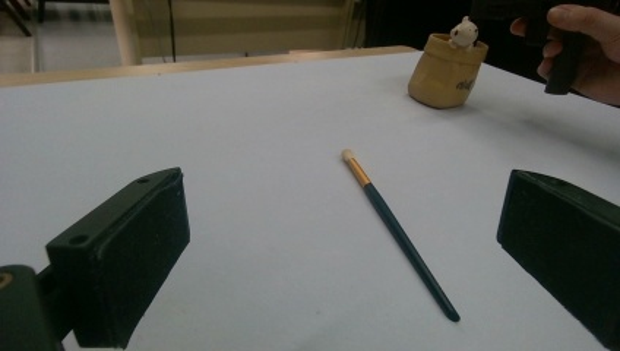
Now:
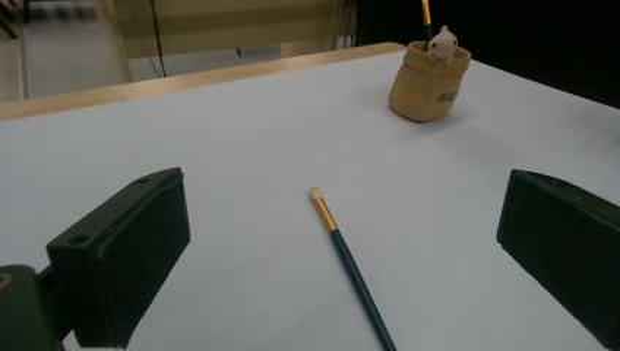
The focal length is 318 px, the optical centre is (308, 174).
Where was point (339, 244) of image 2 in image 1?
[374, 196]
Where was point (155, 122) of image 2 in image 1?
[190, 92]
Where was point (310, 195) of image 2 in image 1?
[343, 156]
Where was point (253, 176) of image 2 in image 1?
[287, 140]
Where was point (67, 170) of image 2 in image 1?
[114, 124]
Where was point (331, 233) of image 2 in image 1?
[364, 187]
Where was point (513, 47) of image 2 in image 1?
[519, 59]
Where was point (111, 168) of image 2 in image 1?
[154, 126]
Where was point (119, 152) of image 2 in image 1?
[159, 114]
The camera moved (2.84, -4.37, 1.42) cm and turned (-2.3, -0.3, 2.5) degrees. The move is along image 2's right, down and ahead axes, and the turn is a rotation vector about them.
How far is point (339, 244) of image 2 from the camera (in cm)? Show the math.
Same point in image 1: (374, 196)
Lens distortion: small
Corrected for the turn = (374, 196) rotated by (2.3, 0.3, -2.5) degrees = (376, 180)
Shift in y = 180 − 244 = -64 px
Pixels from centre = 180 − 174 = 6 px
Depth = (focal length × move down − pixels from centre × move ahead) / shift = (318 × (-4.37) − 6 × 1.42) / (-64) = (-1389.66 − 8.52) / (-64) = -1398.18 / (-64) = 21.8 cm
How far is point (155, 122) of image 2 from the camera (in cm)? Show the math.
Same point in image 1: (190, 92)
Lens distortion: small
Corrected for the turn = (190, 92) rotated by (2.3, 0.3, -2.5) degrees = (187, 84)
Shift in y = 84 − 122 = -38 px
Pixels from centre = 84 − 174 = -90 px
Depth = (focal length × move down − pixels from centre × move ahead) / shift = (318 × (-4.37) − (-90) × 1.42) / (-38) = (-1389.66 − (-127.8)) / (-38) = -1261.86 / (-38) = 33.2 cm
